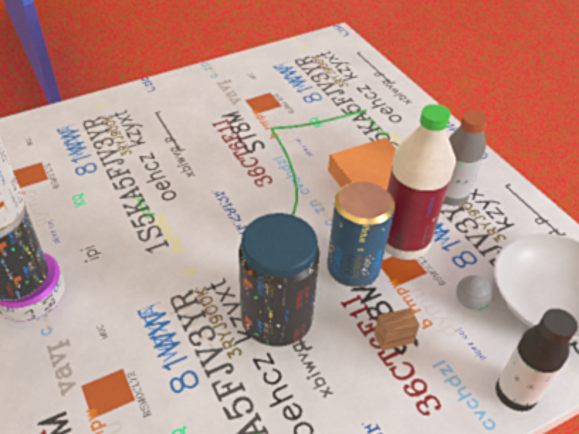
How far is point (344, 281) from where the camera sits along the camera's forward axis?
2.497 feet

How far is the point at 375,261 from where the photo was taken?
0.74 meters

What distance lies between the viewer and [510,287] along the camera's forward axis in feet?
2.52

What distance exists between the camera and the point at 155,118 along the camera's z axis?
982 millimetres

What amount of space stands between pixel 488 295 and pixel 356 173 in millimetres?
239

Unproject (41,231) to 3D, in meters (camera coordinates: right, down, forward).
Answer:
(-0.329, 0.020, 0.812)

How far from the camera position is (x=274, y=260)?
613 millimetres

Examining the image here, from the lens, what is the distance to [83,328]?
0.71 meters

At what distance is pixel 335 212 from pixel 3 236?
1.155 feet

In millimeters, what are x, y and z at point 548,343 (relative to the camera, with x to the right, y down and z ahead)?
(235, 116, 592)

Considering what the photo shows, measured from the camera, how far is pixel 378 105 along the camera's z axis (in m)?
1.02

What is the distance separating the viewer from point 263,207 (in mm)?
857
